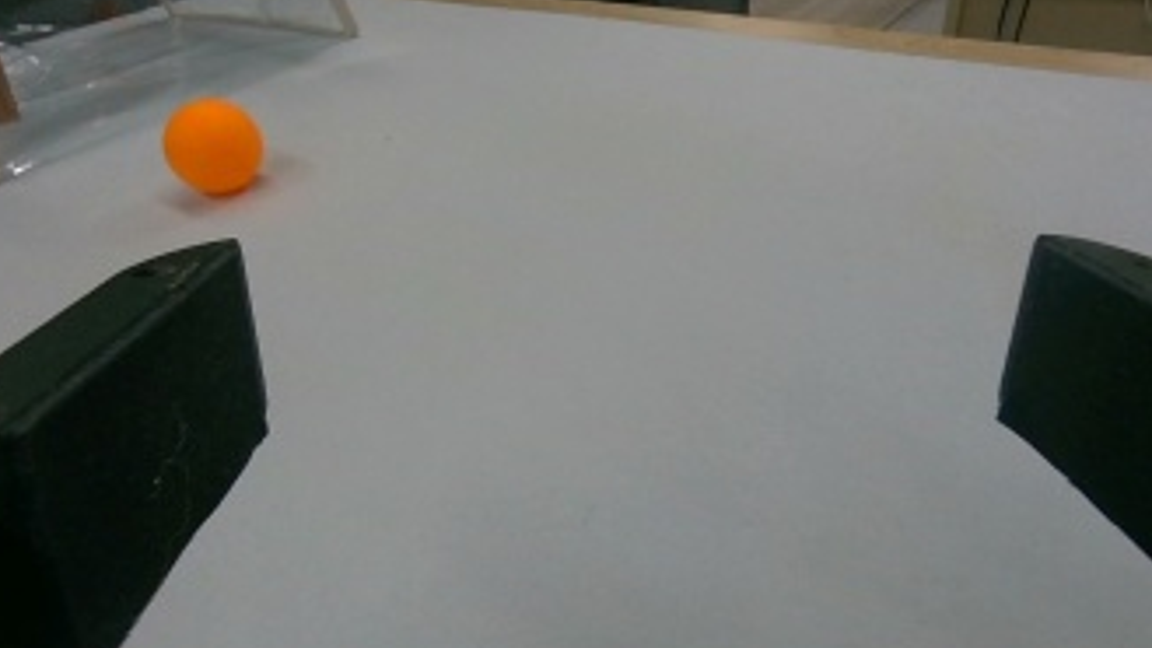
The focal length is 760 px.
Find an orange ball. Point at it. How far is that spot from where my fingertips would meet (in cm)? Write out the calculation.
Where the fingertips would meet: at (636, 324), depth ≈ 11.2 cm
Orange ball: at (215, 138), depth ≈ 31.8 cm
Forward = object depth - fingertip depth = 31.8 - 11.2 = 20.6 cm
Right of the fingertips ≈ -16.0 cm
Down from the fingertips ≈ -6.6 cm
Straight-line distance = sqrt(forward^2 + right^2 + down^2) = sqrt(20.6^2 + (-16.0)^2 + (-6.6)^2) = 26.9 cm
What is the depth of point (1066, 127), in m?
0.314
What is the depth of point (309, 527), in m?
0.181
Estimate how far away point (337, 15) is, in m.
0.521
